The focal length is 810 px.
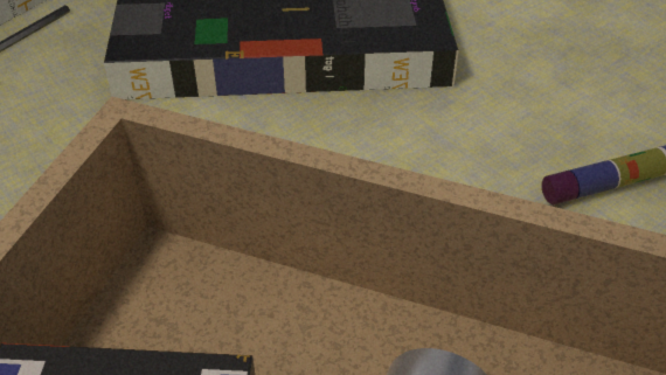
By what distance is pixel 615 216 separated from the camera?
1.396 feet

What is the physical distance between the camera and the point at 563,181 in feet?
1.385

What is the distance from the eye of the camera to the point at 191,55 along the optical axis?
18.74 inches

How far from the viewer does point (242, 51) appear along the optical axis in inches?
18.84

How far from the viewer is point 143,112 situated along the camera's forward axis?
36.9 centimetres

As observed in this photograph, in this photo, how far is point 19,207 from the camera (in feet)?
1.076

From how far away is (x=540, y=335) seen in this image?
1.206 ft

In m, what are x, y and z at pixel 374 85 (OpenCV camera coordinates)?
(0.025, -0.062, 0.497)

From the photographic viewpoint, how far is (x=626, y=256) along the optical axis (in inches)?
12.43

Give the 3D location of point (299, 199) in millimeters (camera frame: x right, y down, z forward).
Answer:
(-15, 5, 361)

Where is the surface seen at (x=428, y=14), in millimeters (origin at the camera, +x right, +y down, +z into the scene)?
(60, -109, 507)

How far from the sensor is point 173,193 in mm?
390
